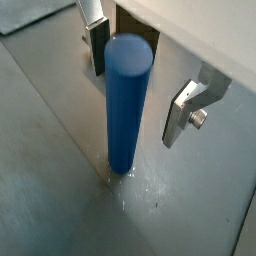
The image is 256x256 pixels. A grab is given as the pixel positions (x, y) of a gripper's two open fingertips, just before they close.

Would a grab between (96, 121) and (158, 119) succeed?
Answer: No

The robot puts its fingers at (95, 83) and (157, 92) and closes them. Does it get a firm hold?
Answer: Yes

